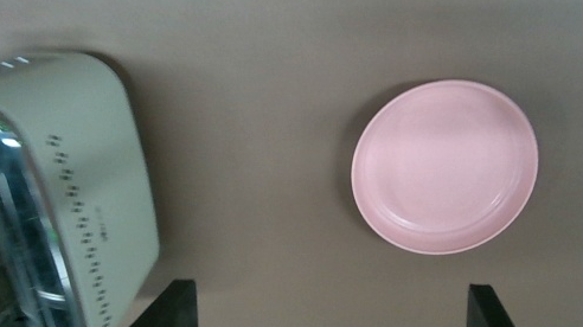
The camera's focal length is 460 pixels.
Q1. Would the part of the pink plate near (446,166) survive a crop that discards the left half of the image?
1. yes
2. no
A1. 1

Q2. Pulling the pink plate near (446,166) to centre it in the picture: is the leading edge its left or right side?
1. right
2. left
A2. 2

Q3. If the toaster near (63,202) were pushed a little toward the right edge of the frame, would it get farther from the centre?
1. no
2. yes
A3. 1

